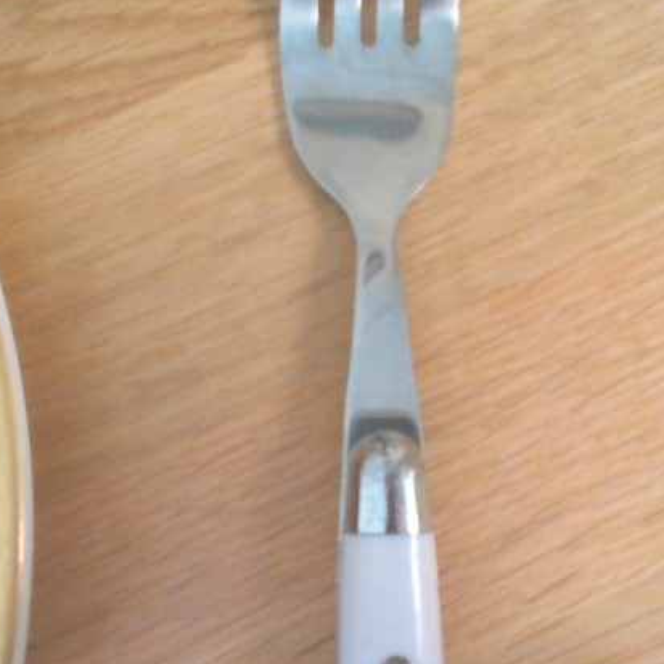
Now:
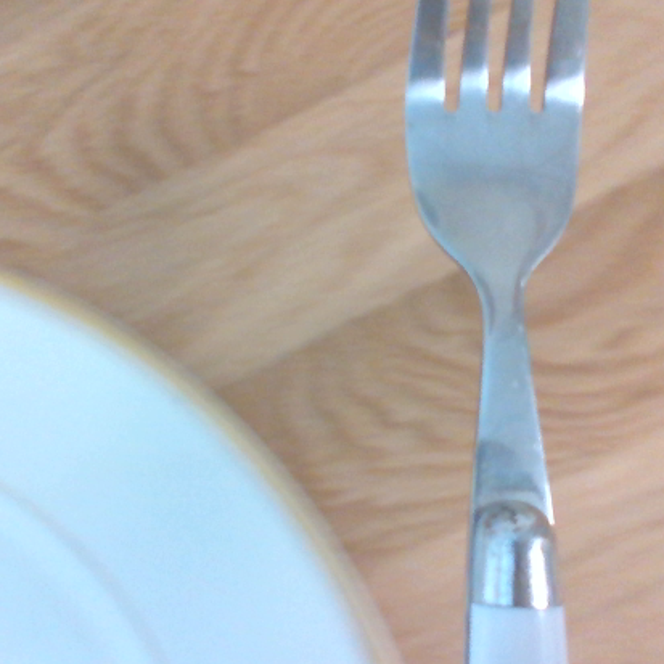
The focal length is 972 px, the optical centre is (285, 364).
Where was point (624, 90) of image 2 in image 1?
out of view
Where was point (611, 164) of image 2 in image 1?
out of view
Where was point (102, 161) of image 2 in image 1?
out of view
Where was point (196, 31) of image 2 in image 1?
out of view
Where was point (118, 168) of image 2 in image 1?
out of view
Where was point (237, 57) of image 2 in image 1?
out of view
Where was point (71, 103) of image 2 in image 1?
out of view
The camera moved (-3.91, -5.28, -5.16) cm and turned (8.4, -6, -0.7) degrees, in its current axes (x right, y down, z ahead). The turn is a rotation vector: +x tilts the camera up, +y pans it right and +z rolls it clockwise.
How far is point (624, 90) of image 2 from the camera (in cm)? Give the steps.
Match in image 1: out of view, so can't triangulate
Depth by eye ≈ 22.8 cm
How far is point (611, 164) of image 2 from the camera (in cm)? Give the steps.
Match in image 1: out of view, so can't triangulate
Depth by eye ≈ 22.4 cm
